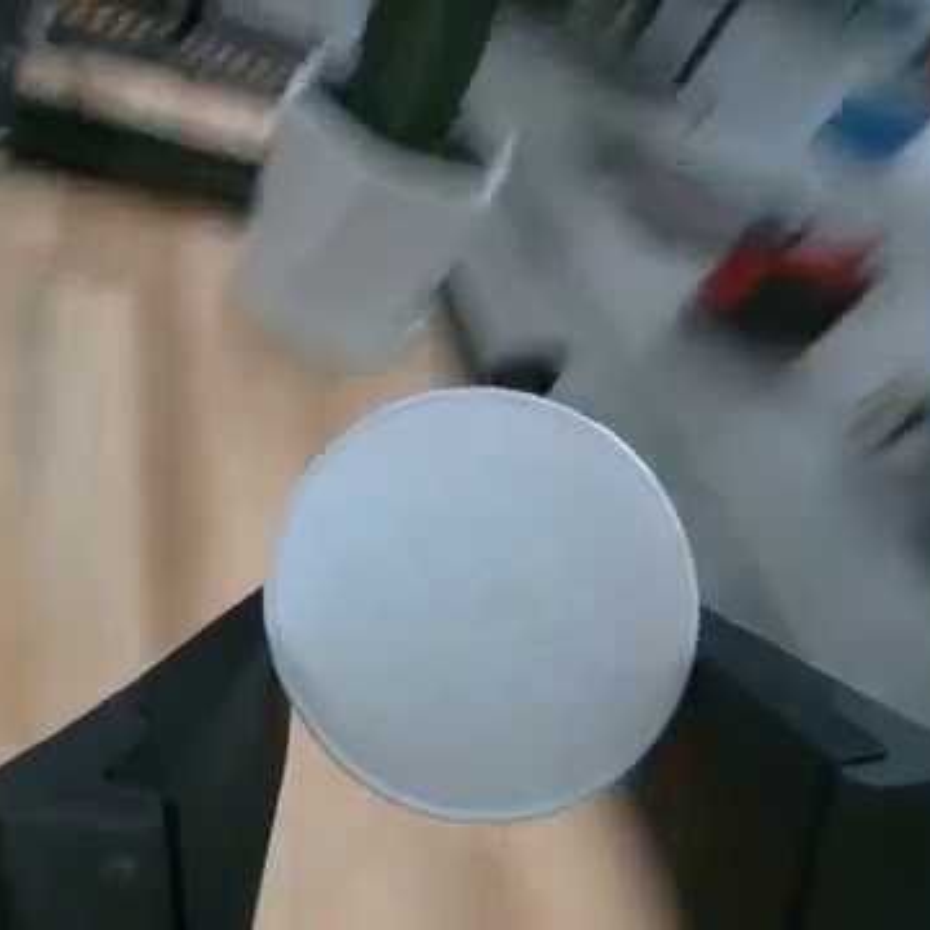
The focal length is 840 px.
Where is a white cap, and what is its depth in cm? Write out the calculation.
Pixel: (481, 592)
Opposite edges: (280, 545), (691, 668)
Apparent size = sqrt((691 - 280)^2 + (668 - 545)^2) = 429 px
True size: about 4.4 cm
Depth = focal length * true size / apparent size = 840 * 4.4 / 429 = 8.6 cm
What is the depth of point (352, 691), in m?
0.09
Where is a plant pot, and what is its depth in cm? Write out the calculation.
Pixel: (373, 207)
Opposite edges: (256, 186), (453, 264)
Apparent size = sqrt((453 - 256)^2 + (264 - 186)^2) = 212 px
True size: about 12.8 cm
Depth = focal length * true size / apparent size = 840 * 12.8 / 212 = 50.7 cm
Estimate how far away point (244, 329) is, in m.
0.53
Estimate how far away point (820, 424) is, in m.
2.77
